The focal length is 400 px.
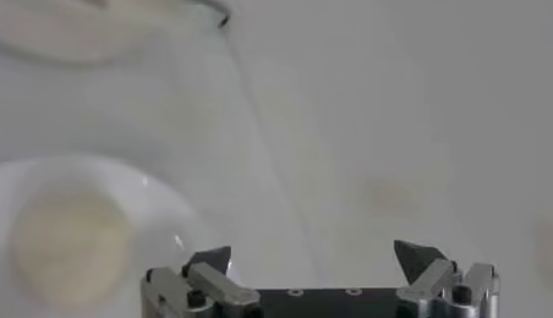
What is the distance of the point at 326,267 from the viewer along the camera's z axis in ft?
2.048

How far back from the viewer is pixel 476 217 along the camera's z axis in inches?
20.81

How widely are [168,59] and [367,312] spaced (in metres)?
0.517

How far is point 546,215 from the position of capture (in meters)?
0.493

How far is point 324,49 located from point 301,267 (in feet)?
1.088

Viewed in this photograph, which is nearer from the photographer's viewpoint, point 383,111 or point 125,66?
point 125,66

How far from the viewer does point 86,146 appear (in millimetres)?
389

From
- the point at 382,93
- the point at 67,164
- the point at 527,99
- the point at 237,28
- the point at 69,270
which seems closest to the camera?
the point at 69,270

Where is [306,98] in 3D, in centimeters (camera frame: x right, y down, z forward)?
(4.7, -9.3, 62.3)

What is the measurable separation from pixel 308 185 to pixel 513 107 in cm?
30.4

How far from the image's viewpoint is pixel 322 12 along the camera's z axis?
61.6 cm

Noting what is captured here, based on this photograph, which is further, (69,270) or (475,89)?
(475,89)

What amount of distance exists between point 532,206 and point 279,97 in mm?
388

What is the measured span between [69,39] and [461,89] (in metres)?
0.461

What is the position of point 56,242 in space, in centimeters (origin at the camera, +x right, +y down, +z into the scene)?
(-16.5, 6.3, 31.1)

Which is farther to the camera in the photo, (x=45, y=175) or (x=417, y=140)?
(x=417, y=140)

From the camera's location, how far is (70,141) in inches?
14.85

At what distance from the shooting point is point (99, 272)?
0.331 metres

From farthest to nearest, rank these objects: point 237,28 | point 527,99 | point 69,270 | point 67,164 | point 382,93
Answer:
point 237,28, point 382,93, point 527,99, point 67,164, point 69,270

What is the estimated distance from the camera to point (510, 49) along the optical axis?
0.503m

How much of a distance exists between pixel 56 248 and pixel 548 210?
0.543 metres

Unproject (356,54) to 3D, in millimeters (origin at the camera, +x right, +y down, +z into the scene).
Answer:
(119, -154, 591)

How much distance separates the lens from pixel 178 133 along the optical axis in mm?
518
